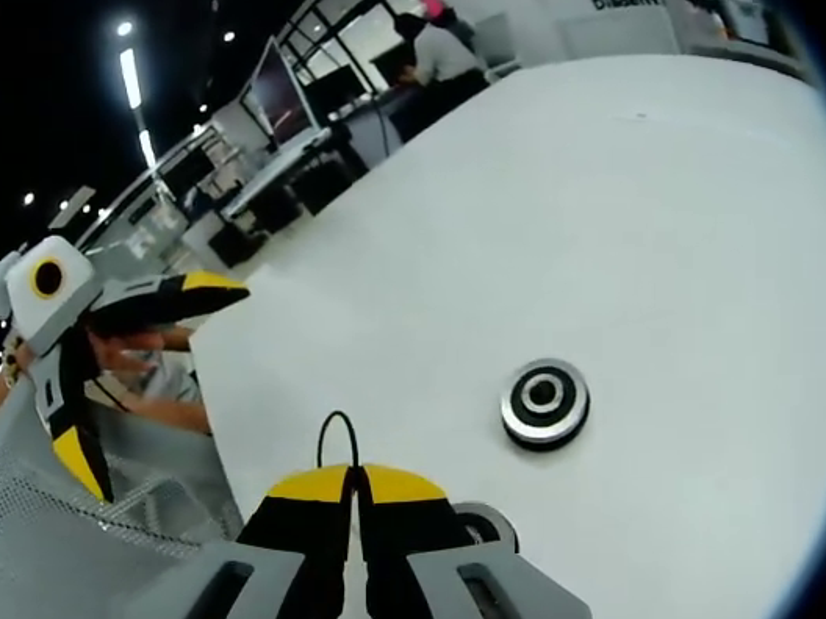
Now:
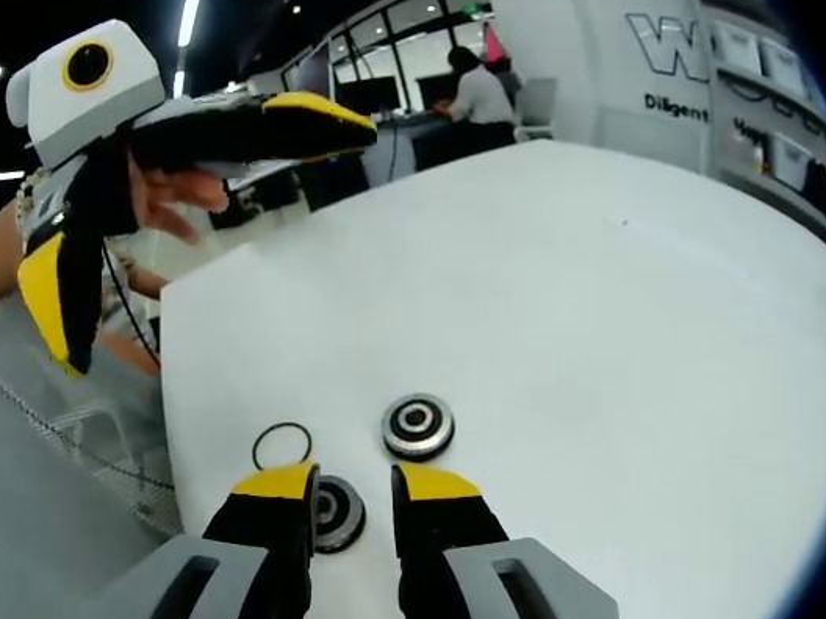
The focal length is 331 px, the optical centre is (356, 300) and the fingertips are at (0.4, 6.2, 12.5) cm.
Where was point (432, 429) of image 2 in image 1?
[568, 401]
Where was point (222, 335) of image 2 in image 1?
[265, 370]
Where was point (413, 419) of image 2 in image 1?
[540, 396]
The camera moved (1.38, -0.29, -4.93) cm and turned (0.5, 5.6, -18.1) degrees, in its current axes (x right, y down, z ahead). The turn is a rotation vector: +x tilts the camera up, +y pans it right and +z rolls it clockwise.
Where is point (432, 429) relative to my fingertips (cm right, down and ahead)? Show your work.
In image 1: (568, 401)
Lens distortion: too large to triangulate
Depth by eye ≈ 17.2 cm
Right of the camera ≈ 4.3 cm
Down from the camera ≈ 7.2 cm
Offset = (right, down, depth) - fingertips = (4.3, 7.2, 17.2) - (0.4, 6.2, 12.5) = (3.9, 1.0, 4.7) cm
Is that point where the fingertips would close? no
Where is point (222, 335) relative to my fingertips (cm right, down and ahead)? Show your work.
In image 1: (265, 370)
Lens distortion: too large to triangulate
Depth by eye ≈ 33.9 cm
Right of the camera ≈ -14.5 cm
Down from the camera ≈ 3.8 cm
Offset = (right, down, depth) - fingertips = (-14.5, 3.8, 33.9) - (0.4, 6.2, 12.5) = (-14.9, -2.4, 21.4) cm
Is that point where the fingertips would close? no
